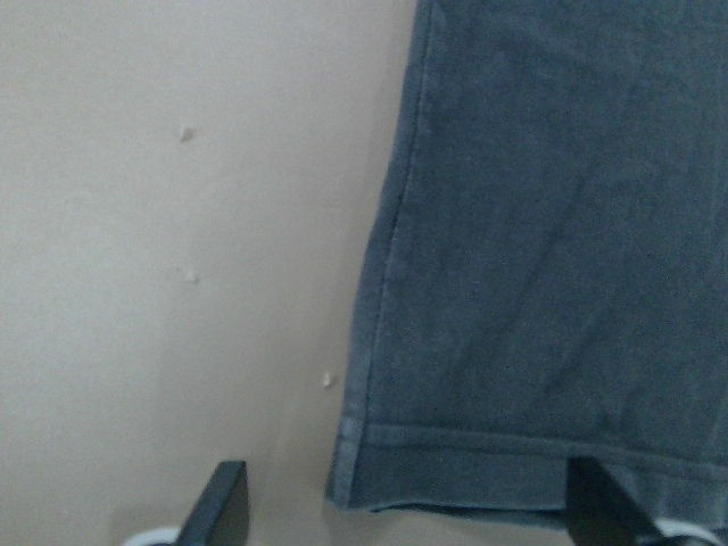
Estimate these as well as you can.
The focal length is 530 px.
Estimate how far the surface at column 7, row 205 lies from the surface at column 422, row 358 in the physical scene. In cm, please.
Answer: 12.4 cm
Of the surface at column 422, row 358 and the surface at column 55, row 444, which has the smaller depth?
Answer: the surface at column 55, row 444
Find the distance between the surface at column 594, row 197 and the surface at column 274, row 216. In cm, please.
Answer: 11.9 cm
